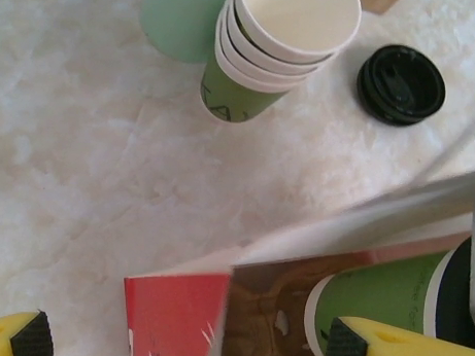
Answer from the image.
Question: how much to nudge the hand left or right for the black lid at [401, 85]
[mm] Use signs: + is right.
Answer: 231

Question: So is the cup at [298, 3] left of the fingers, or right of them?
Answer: right

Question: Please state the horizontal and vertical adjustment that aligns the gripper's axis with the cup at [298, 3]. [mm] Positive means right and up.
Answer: 76, 64

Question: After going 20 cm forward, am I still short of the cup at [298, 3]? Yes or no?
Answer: Yes.

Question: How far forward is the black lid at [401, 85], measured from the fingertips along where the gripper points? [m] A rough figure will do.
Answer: 0.38

